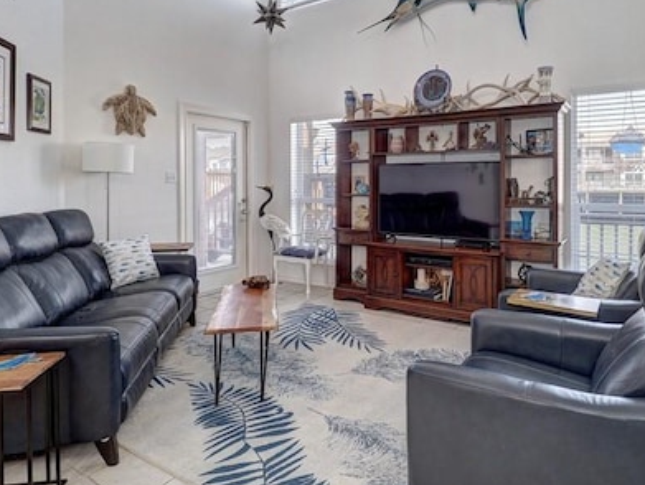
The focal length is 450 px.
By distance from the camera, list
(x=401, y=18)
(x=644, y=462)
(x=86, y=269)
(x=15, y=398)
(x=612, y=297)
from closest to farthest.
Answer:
1. (x=644, y=462)
2. (x=15, y=398)
3. (x=612, y=297)
4. (x=86, y=269)
5. (x=401, y=18)

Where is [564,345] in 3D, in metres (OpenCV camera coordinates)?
(1.18, 0.49, 2.12)

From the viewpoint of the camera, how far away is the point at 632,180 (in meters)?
3.59

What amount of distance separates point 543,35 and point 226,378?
3982 millimetres

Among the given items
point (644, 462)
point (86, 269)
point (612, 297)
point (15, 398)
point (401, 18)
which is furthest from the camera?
point (401, 18)

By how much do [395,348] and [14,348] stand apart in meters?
2.47

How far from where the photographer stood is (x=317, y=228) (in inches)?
227

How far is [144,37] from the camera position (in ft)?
14.9

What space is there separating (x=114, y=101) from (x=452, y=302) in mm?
3785

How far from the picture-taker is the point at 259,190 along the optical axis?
596 centimetres

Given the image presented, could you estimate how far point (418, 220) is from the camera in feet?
14.9

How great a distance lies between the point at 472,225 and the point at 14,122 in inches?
151

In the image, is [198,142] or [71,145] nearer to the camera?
[71,145]

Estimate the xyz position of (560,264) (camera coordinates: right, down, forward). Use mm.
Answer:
(2148, 187, 3874)

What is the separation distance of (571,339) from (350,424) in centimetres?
124

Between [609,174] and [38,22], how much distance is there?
497 centimetres

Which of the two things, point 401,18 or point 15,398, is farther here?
point 401,18

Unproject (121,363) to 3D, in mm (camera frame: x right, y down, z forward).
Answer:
(-962, 569, 2354)

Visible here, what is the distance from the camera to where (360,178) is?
16.9 ft

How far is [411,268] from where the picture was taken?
469cm

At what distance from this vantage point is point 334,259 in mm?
5599

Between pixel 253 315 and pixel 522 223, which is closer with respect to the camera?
pixel 253 315

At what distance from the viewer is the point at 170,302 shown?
343 cm
